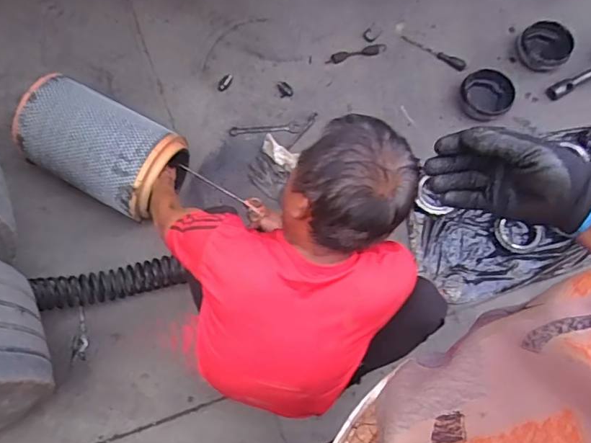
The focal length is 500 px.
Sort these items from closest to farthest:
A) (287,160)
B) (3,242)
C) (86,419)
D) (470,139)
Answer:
(470,139) < (3,242) < (86,419) < (287,160)

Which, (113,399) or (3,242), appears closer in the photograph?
(3,242)

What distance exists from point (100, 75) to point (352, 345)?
1235mm

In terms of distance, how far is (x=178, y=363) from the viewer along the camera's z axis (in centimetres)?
139.2

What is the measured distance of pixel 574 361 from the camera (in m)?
0.227

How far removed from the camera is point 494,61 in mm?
1778

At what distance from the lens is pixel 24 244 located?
1.416 m

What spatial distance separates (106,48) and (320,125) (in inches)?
30.98

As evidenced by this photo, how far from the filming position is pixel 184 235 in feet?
3.112

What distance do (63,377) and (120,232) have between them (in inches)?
18.85

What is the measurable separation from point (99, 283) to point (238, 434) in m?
0.574

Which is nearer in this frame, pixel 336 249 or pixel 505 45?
pixel 336 249

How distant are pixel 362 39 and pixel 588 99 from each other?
0.732 metres

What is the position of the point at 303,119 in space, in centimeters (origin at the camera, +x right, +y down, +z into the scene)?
(1.8, -32.8, 167.0)

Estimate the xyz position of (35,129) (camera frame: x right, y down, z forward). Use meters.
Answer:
(-0.697, -0.247, 1.284)

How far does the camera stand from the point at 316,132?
1.659 meters

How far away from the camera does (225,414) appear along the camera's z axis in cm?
135.0

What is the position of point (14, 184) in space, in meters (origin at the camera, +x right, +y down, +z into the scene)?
(-0.859, -0.115, 1.444)

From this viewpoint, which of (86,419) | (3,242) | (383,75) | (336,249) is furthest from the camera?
(383,75)

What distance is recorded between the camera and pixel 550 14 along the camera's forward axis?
1888 millimetres

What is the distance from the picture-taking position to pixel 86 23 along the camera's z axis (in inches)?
65.32

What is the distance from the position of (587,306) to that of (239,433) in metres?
1.210

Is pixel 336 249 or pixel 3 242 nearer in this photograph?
pixel 336 249
